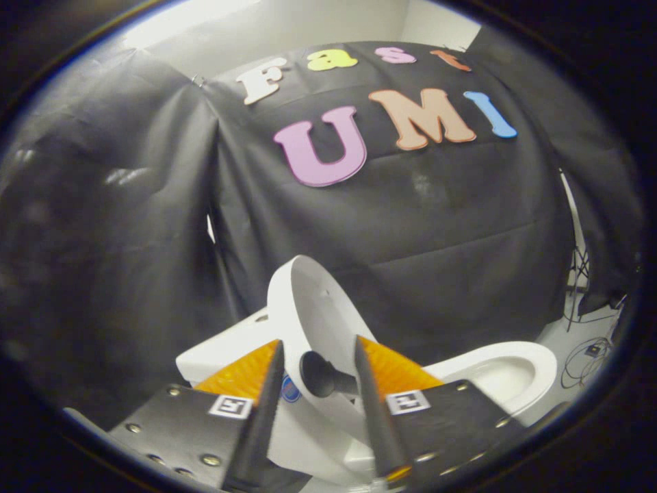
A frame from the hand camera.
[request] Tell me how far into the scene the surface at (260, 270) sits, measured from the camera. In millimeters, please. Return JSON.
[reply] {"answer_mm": 732}
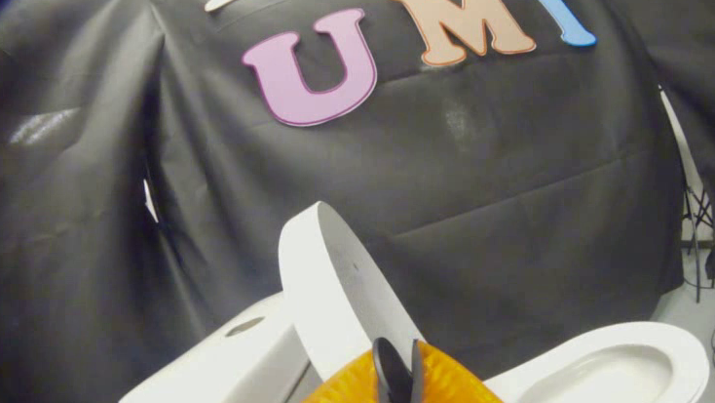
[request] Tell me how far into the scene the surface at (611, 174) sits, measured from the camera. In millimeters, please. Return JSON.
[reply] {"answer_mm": 645}
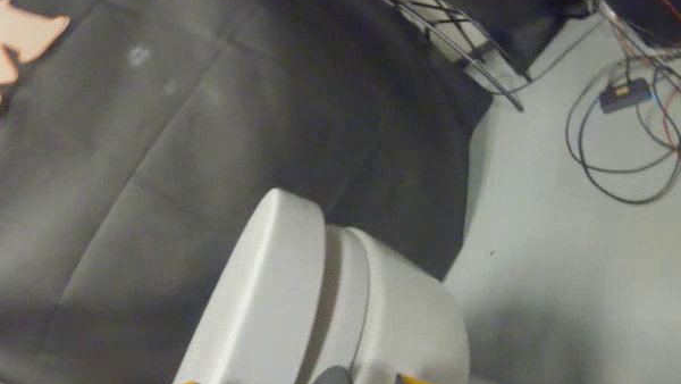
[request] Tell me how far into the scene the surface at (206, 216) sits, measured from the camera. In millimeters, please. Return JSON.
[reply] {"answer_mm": 647}
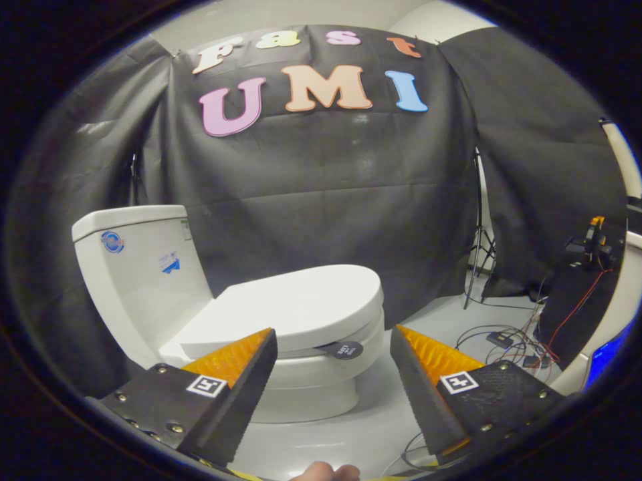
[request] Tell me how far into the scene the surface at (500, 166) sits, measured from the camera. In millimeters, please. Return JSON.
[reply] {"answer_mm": 779}
